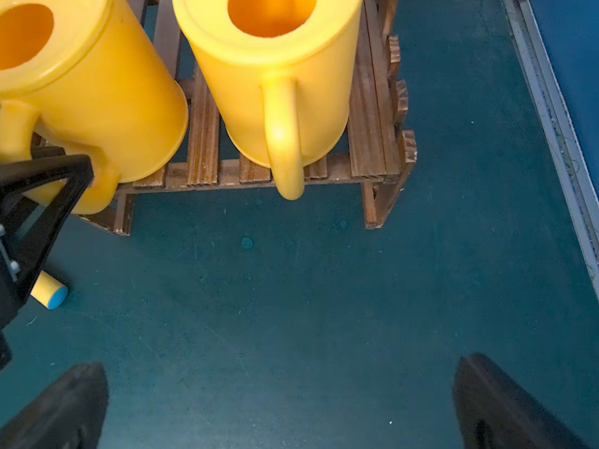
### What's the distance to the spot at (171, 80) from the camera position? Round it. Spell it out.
Twenty-five centimetres

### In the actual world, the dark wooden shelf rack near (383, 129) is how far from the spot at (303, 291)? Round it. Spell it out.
Nineteen centimetres

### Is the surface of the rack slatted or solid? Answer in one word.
Slatted

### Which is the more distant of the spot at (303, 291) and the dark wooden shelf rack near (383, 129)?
The spot at (303, 291)

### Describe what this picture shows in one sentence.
Two yellow mugs sit on a brown wooden rack on a dark teal surface, with dark gripper parts visible at the edges of the view.

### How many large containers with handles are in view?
There are two large containers with handles in view.

